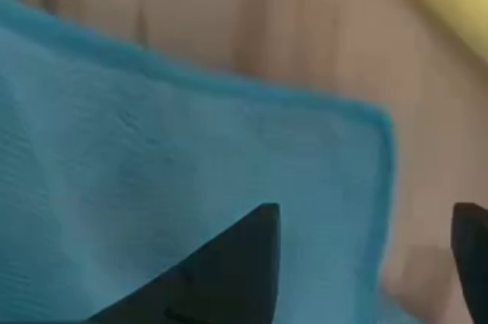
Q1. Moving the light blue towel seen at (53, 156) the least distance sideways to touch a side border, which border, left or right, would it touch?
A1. left

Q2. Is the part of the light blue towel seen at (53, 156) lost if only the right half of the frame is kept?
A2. yes

